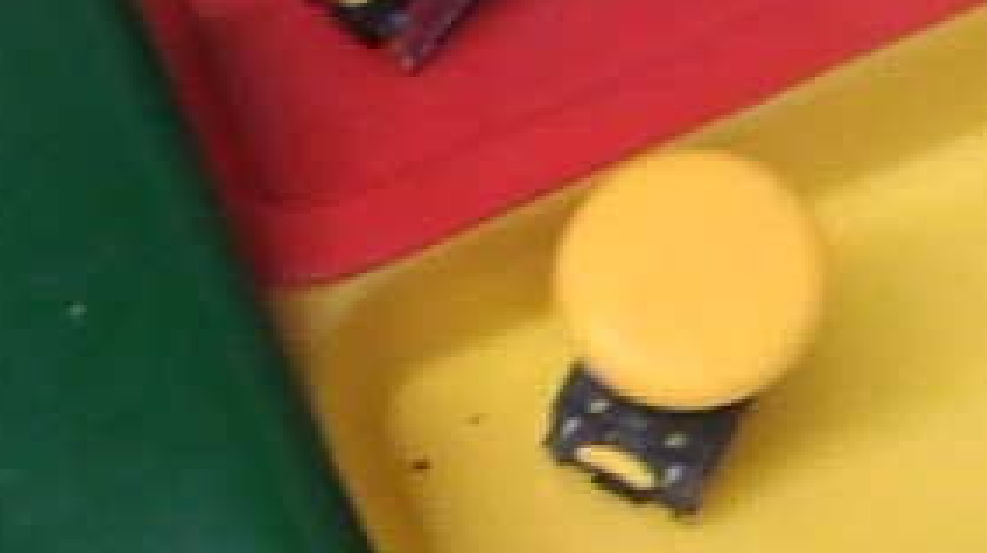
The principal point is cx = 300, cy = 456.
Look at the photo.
What translation vector, in centimeters, points from the camera to the yellow button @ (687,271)? Axes: x right, y up, z backward. -> [5.5, 2.6, -24.6]
